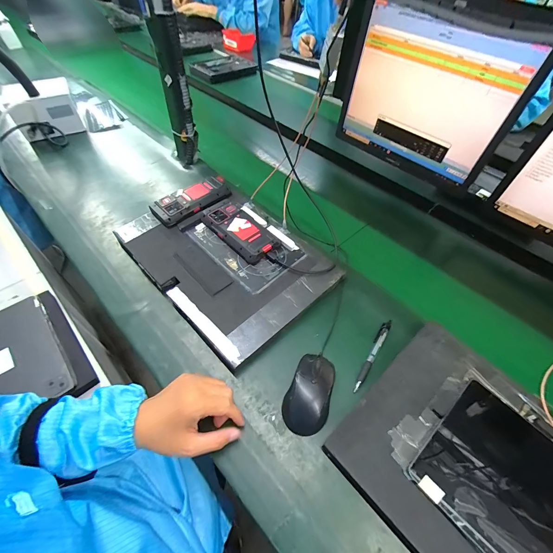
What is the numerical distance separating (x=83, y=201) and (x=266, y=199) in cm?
41.6

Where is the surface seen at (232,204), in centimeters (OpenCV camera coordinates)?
(-8.9, -14.5, 58.0)

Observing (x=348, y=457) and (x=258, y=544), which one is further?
(x=258, y=544)

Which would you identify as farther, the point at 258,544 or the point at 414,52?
the point at 258,544

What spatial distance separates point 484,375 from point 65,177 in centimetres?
97.8

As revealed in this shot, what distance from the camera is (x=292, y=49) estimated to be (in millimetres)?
1260

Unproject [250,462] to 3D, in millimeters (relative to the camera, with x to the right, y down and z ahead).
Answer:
(-33, 237, 365)

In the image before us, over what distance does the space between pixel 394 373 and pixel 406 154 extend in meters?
0.52

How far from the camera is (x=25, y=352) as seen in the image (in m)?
0.52

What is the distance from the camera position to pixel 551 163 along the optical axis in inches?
19.59

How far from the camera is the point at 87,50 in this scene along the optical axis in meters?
1.21

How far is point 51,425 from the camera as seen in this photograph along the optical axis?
345 mm

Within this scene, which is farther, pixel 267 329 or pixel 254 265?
pixel 254 265

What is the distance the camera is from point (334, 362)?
17.73 inches

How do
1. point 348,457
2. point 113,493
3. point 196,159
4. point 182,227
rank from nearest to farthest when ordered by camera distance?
point 348,457 < point 113,493 < point 182,227 < point 196,159

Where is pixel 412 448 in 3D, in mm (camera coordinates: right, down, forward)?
(172, 218, 363)

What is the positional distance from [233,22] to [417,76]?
1.27 m

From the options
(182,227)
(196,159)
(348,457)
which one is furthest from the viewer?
(196,159)

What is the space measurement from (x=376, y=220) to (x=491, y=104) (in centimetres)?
33.2

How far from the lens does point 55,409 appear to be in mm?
356

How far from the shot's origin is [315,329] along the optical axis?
1.573 feet

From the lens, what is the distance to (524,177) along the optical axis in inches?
21.25

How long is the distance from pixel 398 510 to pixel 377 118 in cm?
73.7
